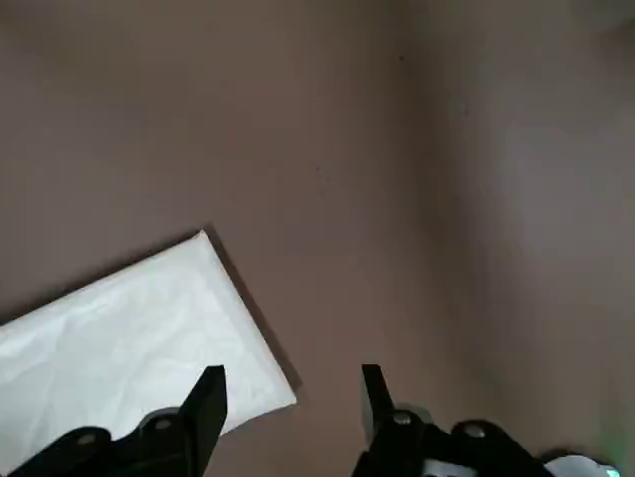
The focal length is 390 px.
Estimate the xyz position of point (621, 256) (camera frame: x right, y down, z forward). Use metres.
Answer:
(0.428, 0.025, 0.542)

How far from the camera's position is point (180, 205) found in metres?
0.450

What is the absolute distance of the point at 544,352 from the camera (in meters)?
0.561

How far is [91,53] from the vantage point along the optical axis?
404mm

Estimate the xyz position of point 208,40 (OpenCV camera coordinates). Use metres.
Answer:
(-0.117, -0.212, 0.416)

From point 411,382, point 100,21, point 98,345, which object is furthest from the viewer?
point 411,382

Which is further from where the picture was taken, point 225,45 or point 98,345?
point 98,345

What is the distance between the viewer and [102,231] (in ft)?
1.461

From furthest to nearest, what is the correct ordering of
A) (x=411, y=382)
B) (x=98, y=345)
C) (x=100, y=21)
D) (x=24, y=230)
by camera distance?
(x=411, y=382) → (x=98, y=345) → (x=24, y=230) → (x=100, y=21)

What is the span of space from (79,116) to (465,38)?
1.444ft

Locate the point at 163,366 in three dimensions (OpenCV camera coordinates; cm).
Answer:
(-19.3, 16.0, 48.3)

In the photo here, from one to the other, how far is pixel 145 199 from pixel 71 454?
38.8 cm

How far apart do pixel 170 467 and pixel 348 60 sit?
441 millimetres

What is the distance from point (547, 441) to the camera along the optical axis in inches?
23.51

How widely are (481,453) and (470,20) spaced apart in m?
0.486

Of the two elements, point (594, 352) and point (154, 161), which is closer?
point (154, 161)

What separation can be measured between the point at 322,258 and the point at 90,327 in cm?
28.9

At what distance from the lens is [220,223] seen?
461 millimetres

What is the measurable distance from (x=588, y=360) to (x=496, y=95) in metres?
0.416

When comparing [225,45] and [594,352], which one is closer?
[225,45]

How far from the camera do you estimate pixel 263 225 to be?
46.8cm

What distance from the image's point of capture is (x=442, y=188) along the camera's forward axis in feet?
1.595

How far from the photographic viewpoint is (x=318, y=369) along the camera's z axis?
0.520 metres
